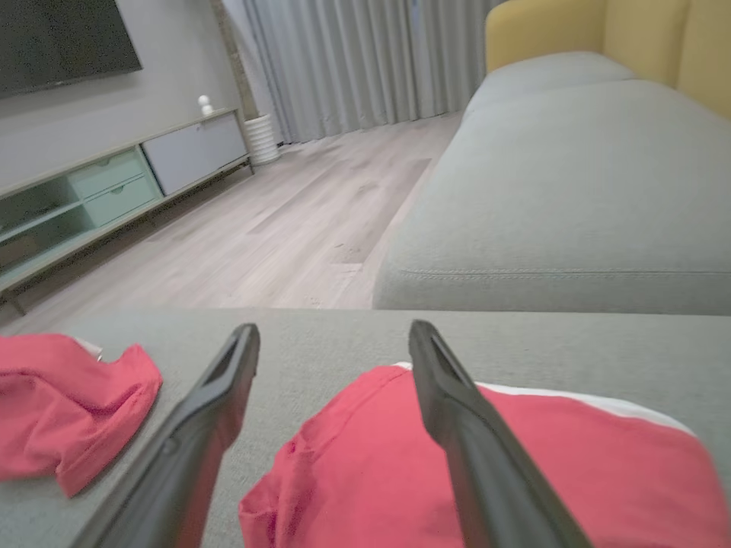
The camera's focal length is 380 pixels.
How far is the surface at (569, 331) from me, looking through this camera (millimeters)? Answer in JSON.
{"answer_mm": 295}
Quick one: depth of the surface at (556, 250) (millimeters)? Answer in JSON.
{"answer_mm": 450}
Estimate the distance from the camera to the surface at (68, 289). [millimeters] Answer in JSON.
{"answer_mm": 1661}
